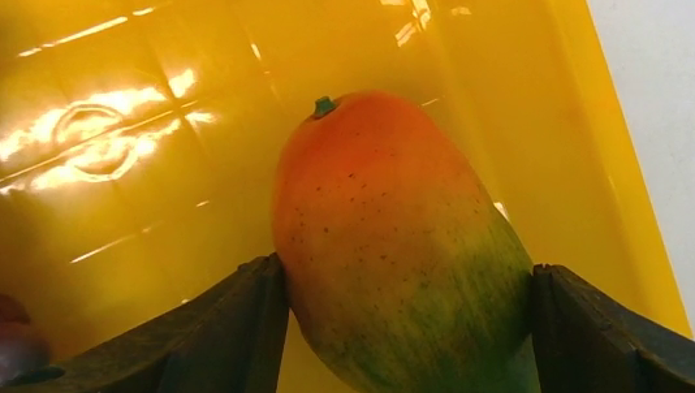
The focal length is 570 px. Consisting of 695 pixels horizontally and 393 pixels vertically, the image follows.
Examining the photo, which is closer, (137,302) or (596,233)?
(596,233)

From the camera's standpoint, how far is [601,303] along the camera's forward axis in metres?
0.103

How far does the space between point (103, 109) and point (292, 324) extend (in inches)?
3.36

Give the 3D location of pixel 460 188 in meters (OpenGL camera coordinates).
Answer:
(0.027, 0.002, -0.131)

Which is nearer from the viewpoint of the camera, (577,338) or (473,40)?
(577,338)

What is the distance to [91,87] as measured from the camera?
16.9cm

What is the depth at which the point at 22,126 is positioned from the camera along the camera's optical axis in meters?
0.167

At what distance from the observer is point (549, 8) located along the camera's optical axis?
0.132 meters

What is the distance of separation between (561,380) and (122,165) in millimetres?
133

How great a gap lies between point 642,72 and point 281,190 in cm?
15.4

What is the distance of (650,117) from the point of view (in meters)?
0.209

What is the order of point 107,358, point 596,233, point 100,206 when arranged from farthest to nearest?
point 100,206
point 596,233
point 107,358

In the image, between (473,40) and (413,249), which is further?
(473,40)

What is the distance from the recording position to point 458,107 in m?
0.189

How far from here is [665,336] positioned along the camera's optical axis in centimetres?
8.6

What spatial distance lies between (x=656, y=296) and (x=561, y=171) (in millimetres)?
43

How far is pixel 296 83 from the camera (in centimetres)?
18.0

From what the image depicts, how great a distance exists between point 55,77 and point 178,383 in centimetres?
11.8

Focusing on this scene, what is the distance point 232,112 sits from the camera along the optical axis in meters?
0.177

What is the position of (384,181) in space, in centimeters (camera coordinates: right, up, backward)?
(0.9, 0.3, -12.6)

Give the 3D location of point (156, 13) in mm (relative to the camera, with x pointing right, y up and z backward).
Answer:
(-54, 53, -171)

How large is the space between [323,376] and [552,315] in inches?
3.74

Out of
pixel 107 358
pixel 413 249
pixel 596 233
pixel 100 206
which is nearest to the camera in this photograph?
pixel 107 358
